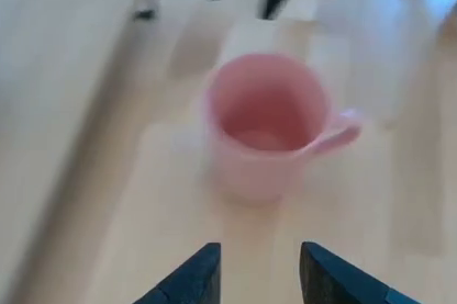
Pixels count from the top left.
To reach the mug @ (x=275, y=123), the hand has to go right.
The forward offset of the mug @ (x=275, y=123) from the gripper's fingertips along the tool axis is 23.2 centimeters.
